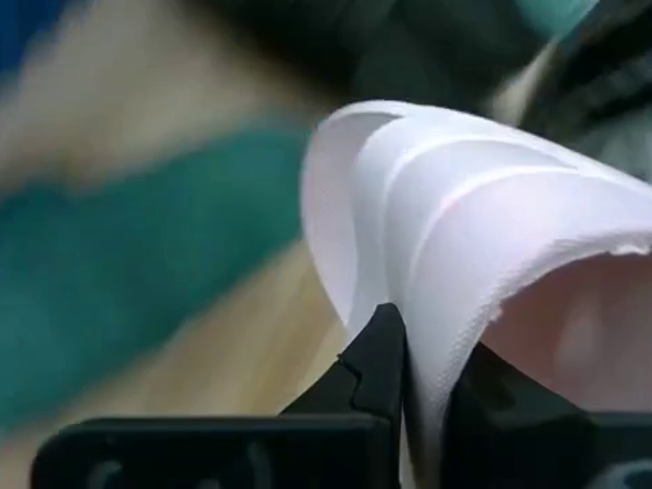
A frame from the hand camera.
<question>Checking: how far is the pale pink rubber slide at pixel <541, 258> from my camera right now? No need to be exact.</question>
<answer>0.07 m</answer>
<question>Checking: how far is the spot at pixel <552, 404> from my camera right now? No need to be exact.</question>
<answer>0.06 m</answer>
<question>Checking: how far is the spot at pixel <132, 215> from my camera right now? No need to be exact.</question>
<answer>0.24 m</answer>
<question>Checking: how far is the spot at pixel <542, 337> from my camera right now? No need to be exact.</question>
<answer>0.12 m</answer>
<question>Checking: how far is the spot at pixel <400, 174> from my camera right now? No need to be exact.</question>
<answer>0.13 m</answer>
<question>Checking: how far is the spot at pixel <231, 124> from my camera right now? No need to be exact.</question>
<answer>0.29 m</answer>
